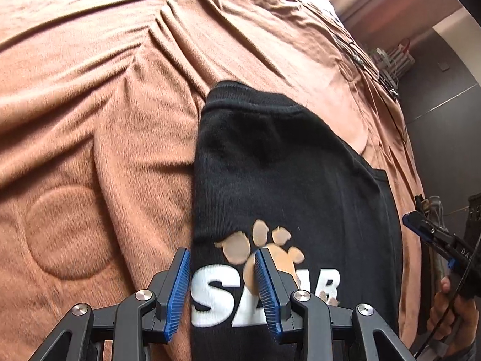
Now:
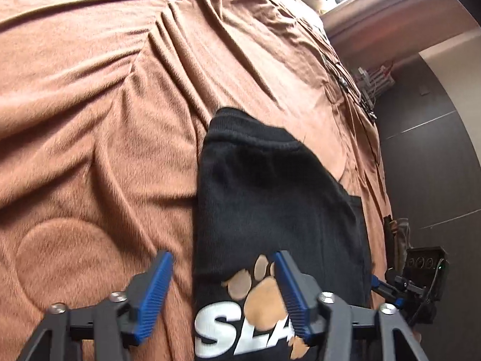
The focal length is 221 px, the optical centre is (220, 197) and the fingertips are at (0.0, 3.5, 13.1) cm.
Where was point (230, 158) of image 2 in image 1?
[225, 123]
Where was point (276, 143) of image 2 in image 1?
[274, 107]
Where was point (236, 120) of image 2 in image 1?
[231, 89]
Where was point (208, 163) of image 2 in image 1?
[203, 131]
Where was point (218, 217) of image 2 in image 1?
[211, 179]
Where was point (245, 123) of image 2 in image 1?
[240, 91]
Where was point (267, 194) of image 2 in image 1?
[270, 159]
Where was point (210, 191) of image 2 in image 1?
[203, 155]
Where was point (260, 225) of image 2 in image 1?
[261, 189]
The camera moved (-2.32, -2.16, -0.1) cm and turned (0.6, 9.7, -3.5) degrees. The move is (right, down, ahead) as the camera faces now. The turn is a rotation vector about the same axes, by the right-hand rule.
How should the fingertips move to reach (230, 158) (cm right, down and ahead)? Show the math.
In image 1: (225, 123)
Lens distortion: small
With the camera's turn undone = (225, 123) rotated by (-0.6, -9.7, 3.5) degrees = (192, 124)
Disparity in x = 192 − 230 = -38 px
Pixels from centre = 192 − 220 = -28 px
Depth = (focal length × move right − pixels from centre × move ahead) / disparity = (221 × (-2.32) − (-28) × (-0.1)) / (-38) = (-512.72 − 2.8) / (-38) = -515.52 / (-38) = 13.6 cm
Right of the camera = (x − centre x) × depth / focal length = (230 − 220) × 13.6 / 221 = 0.6 cm
Down from the camera = (y − centre y) × depth / focal length = (158 − 197) × 13.6 / 221 = -2.4 cm
Offset = (right, down, depth) − fingertips = (0.6, -2.4, 13.6) − (0.0, 3.5, 13.1) = (0.6, -5.9, 0.5) cm
Between the fingers? no
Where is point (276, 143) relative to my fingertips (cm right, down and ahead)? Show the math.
In image 1: (274, 107)
Lens distortion: too large to triangulate
Depth by eye ≈ 16.6 cm
Right of the camera ≈ 4.4 cm
Down from the camera ≈ -4.3 cm
Offset = (right, down, depth) − fingertips = (4.4, -4.3, 16.6) − (0.0, 3.5, 13.1) = (4.4, -7.8, 3.5) cm
Between the fingers? no
